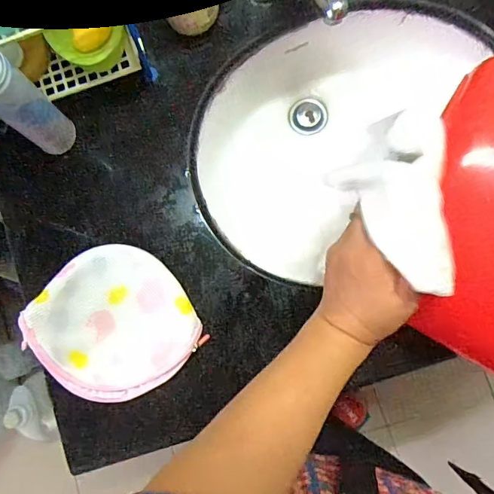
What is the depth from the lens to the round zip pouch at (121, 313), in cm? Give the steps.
Edges: (169, 270), (59, 383)
Actual size parallel to the image plane: about 18.5 cm
Apparent size = sqrt((169 - 59)^2 + (383 - 270)^2) = 158 px
Focal length: about 420 px
Depth = focal length * actual size / apparent size = 420 * 18.5 / 158 = 49.2 cm
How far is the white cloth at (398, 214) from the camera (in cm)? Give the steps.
Edges: (406, 110), (420, 293)
Actual size parallel to the image plane: about 13.8 cm
Apparent size = sqrt((420 - 406)^2 + (293 - 110)^2) = 184 px
Depth = focal length * actual size / apparent size = 420 * 13.8 / 184 = 31.5 cm
